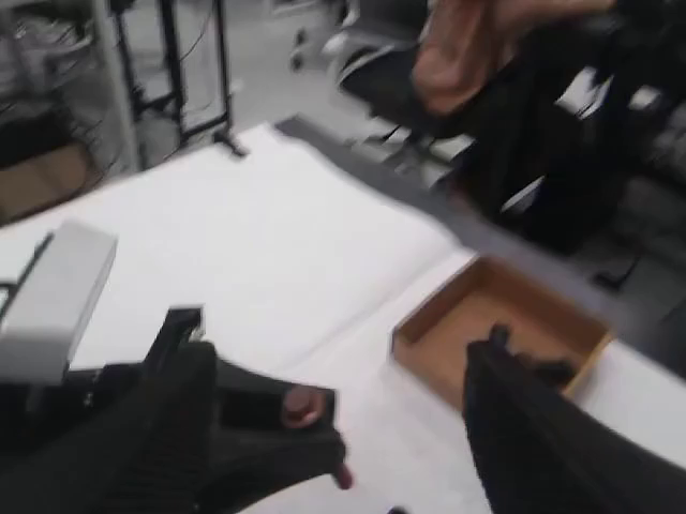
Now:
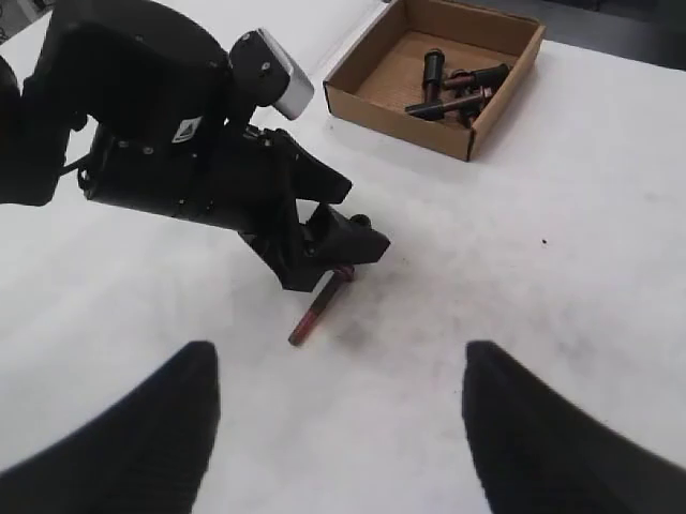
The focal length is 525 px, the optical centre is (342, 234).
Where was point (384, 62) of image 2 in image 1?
[448, 316]
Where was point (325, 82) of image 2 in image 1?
[393, 332]
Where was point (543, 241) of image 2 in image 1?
out of view
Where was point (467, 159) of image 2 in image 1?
hidden
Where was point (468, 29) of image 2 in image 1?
[535, 310]
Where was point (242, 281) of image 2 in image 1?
out of view
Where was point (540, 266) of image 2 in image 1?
out of view
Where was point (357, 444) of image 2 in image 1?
out of view
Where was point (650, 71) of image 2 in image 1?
out of view
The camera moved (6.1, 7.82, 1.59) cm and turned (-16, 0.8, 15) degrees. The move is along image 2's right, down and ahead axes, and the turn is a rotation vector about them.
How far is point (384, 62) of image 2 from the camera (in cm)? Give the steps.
Same point in image 1: (448, 316)
Lens distortion: small
Without the rotation = (448, 316) rotated by (16, -0.8, -15) degrees = (439, 141)
Parallax in y = 141 - 62 = 79 px
Pixels from centre = 141 - 234 = -93 px
Depth = (focal length * move down - pixels from centre * move ahead) / parallax = (525 * 7.82 - (-93) * 1.59) / 79 = (4105.5 - (-147.87)) / 79 = 4253.37 / 79 = 53.8 cm
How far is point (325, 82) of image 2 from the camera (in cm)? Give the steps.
Same point in image 1: (393, 332)
Lens distortion: small
Without the rotation = (393, 332) rotated by (16, -0.8, -15) degrees = (390, 170)
Parallax in y = 170 - 82 = 88 px
Pixels from centre = 170 - 234 = -64 px
Depth = (focal length * move down - pixels from centre * move ahead) / parallax = (525 * 7.82 - (-64) * 1.59) / 88 = (4105.5 - (-101.76)) / 88 = 4207.26 / 88 = 47.8 cm
